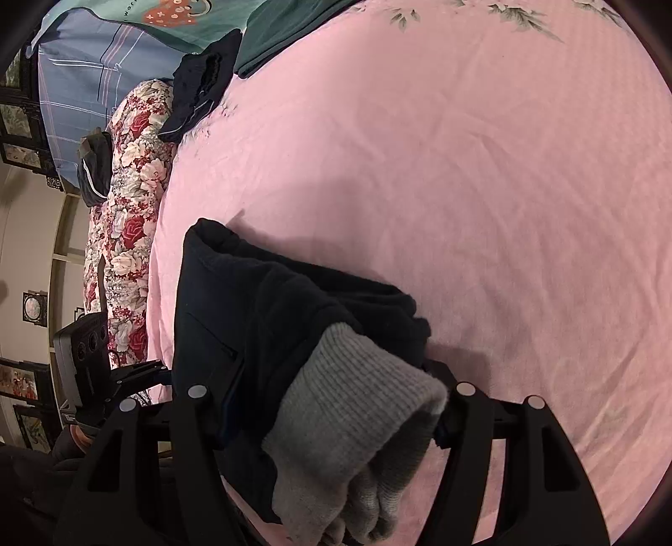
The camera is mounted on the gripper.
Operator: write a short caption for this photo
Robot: robot gripper handling folded clothes on a bed
Operator: Given the flowery quilt @ (130, 202) and the spot at (181, 400), return the one farther from the camera. Tell me briefly.
Robot: the flowery quilt @ (130, 202)
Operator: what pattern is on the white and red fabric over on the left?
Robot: it has a dense floral print with red and pale flowers.
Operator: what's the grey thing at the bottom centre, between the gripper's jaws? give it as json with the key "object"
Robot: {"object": "ribbed grey knit fabric, like a cuff or sock"}
Operator: Please determine how far apart the flowery quilt @ (130, 202) and the spot at (181, 400) are. In cm, please. Tell me briefly.
Robot: Close to 57.9 cm.
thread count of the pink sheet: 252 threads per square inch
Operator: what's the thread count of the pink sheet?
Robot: 252 threads per square inch
